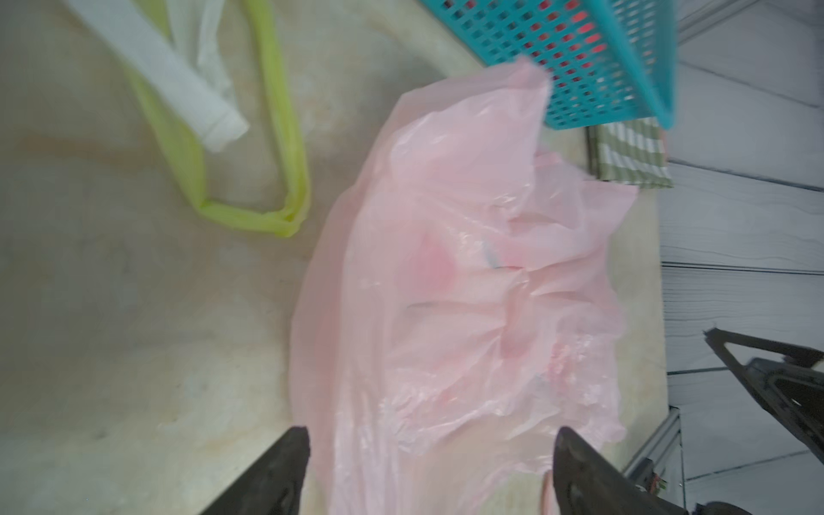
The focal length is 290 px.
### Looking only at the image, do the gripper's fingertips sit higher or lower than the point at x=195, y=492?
Higher.

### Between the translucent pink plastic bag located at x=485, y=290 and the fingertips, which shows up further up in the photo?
The translucent pink plastic bag located at x=485, y=290.

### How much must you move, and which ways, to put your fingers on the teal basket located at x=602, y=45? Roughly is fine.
Right 12cm, up 13cm and forward 17cm.

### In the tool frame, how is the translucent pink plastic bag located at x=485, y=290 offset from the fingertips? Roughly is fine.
Right 5cm, down 3cm and forward 13cm.

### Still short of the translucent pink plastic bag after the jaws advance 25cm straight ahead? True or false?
False.

